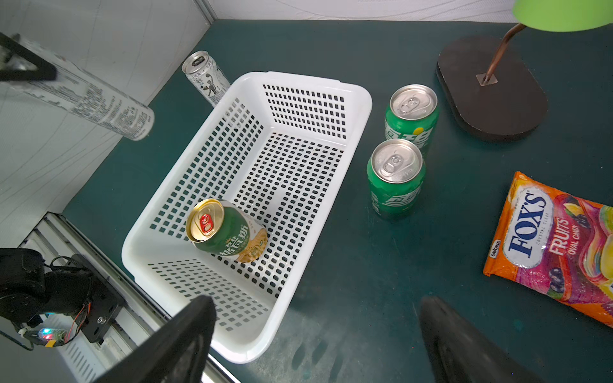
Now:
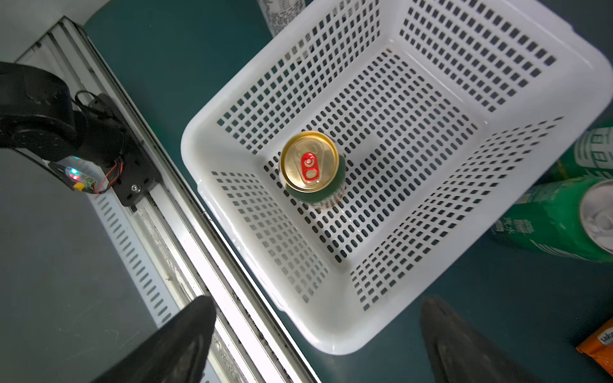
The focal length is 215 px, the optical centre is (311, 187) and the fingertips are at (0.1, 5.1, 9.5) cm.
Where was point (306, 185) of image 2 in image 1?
[206, 236]
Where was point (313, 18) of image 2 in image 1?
[202, 137]
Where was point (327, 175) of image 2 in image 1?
[218, 222]
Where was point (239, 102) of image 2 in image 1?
[164, 207]
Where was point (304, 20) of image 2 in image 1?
[196, 141]
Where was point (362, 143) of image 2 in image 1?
[273, 198]
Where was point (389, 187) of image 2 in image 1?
[300, 219]
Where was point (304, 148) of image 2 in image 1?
[201, 213]
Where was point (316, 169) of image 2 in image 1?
[211, 222]
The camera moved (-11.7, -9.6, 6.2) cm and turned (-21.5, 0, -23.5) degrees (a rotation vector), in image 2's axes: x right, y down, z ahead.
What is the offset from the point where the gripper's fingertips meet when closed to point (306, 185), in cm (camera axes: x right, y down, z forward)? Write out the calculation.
Same point in image 1: (206, 236)
Lens distortion: small
Corrected for the turn = (206, 236) rotated by (21.5, 0, 23.5) degrees = (209, 109)
Shift in x = 209 - 306 = -97 px
Pixels from centre = 209 - 311 = -102 px
Depth = (focal length · move right - pixels from centre · move ahead) / shift = (215 · (-11.7) - (-102) · 6.2) / (-97) = (-2515.5 - (-632.4)) / (-97) = -1883.1 / (-97) = 19.4 cm
Right of the camera = (x - centre x) · depth / focal length = (306 - 311) · 19.4 / 215 = -0.5 cm
Down from the camera = (y - centre y) · depth / focal length = (185 - 187) · 19.4 / 215 = -0.2 cm
From the fingertips = (right, down, depth) - fingertips = (-0.5, -0.2, 19.4) - (0.1, 5.1, 9.5) = (-0.6, -5.3, 9.9) cm
Would the fingertips close on that exact spot? no
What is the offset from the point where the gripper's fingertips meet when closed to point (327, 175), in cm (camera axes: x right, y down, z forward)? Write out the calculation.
Same point in image 1: (218, 222)
Lens distortion: small
Corrected for the turn = (218, 222) rotated by (21.5, 0, 23.5) degrees = (224, 100)
Shift in x = 224 - 327 = -103 px
Pixels from centre = 224 - 311 = -87 px
Depth = (focal length · move right - pixels from centre · move ahead) / shift = (215 · (-11.7) - (-87) · 6.2) / (-103) = (-2515.5 - (-539.4)) / (-103) = -1976.1 / (-103) = 19.2 cm
Right of the camera = (x - centre x) · depth / focal length = (327 - 311) · 19.2 / 215 = 1.4 cm
Down from the camera = (y - centre y) · depth / focal length = (175 - 187) · 19.2 / 215 = -1.1 cm
From the fingertips = (right, down, depth) - fingertips = (1.4, -1.1, 19.2) - (0.1, 5.1, 9.5) = (1.3, -6.2, 9.7) cm
Would the fingertips close on that exact spot? no
